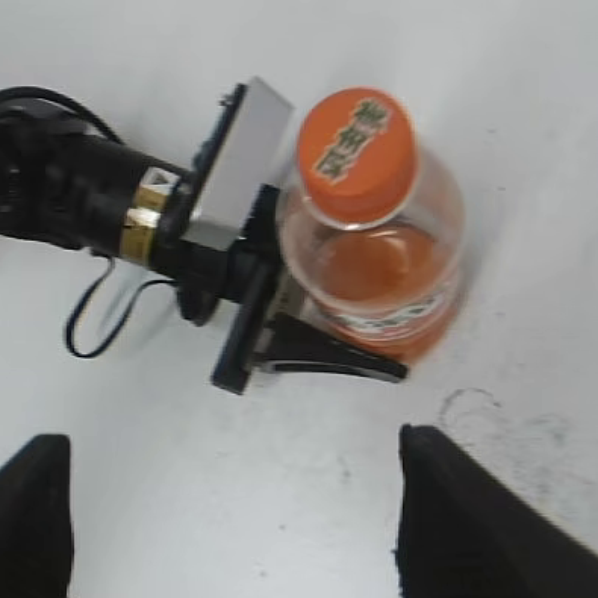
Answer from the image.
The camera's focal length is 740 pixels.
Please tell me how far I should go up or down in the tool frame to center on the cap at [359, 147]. 1.6 in up
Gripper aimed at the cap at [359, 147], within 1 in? no
